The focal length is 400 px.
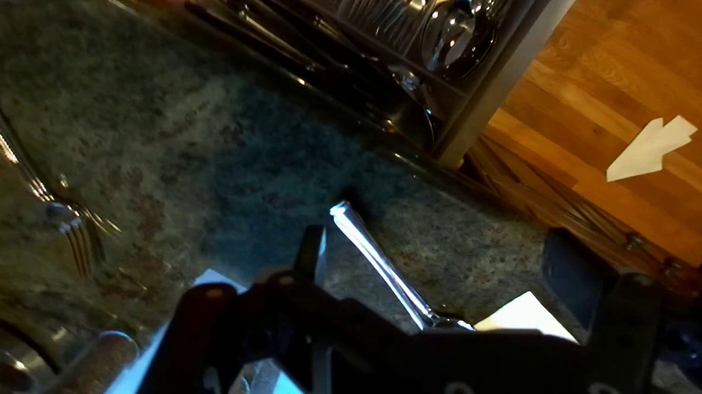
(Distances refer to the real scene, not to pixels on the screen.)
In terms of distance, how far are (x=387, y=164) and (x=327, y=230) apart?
0.07 meters

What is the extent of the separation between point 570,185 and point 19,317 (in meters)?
1.21

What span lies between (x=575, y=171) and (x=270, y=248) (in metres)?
1.06

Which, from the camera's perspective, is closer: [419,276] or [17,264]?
[419,276]

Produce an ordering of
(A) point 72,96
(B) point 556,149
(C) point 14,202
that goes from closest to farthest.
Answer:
(A) point 72,96
(C) point 14,202
(B) point 556,149

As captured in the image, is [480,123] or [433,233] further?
[480,123]

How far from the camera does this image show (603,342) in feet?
0.27

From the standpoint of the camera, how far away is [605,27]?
3.300 ft

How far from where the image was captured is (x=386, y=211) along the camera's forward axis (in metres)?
0.30

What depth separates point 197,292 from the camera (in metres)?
0.11

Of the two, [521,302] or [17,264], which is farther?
[17,264]

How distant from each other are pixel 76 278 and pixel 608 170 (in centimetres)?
122.9

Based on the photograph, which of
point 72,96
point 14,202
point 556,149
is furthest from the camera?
point 556,149

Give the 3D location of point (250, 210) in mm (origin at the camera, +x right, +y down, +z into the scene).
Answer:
(-78, 11, 313)

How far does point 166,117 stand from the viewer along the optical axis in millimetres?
296

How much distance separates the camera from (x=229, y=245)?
32.7cm

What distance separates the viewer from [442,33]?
1.191 feet

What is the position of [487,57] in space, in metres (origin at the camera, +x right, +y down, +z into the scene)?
(0.121, -0.124, 0.359)

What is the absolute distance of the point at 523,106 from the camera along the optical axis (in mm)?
1085

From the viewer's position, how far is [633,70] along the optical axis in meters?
1.03

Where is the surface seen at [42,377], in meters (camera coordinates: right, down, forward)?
(-0.300, 0.176, 0.395)

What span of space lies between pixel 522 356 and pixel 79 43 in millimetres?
333

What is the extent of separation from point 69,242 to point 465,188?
32.9 cm
